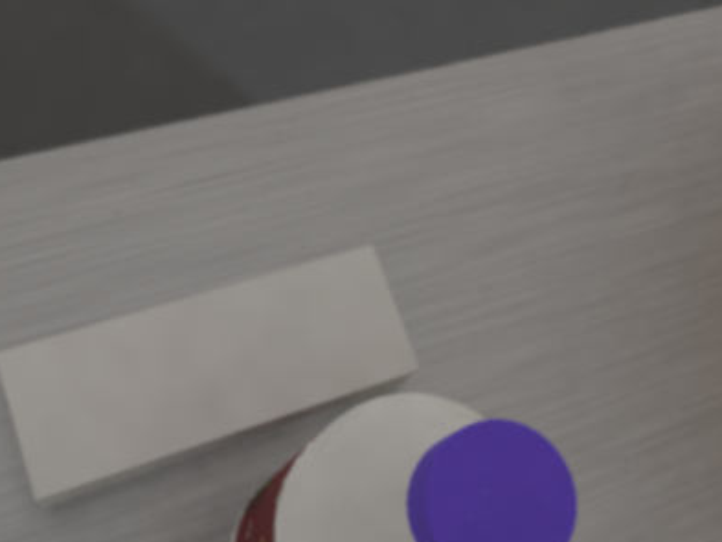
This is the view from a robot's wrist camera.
Of pixel (447, 254) and the block at (203, 372), which is a longer way from the camera? Tell me briefly. Pixel (447, 254) is farther.
From where the camera is, is pixel (39, 206) the more distant one compared to pixel (346, 76)? True or false? false
How far does pixel (673, 493) lie from the point of view of this shot, in centimeters? Tell me briefly. Approximately 40.4 cm.
is the camera less than 20 cm away from pixel (625, 122)
True or false? false
How far from the camera would you say pixel (368, 114) is, in centimeters? Tell me briefly. Roughly 42.7 cm from the viewpoint.
Checking: how far is pixel (135, 383) from my camera right now, in centimeters? Tell me briefly. Close to 34.5 cm.
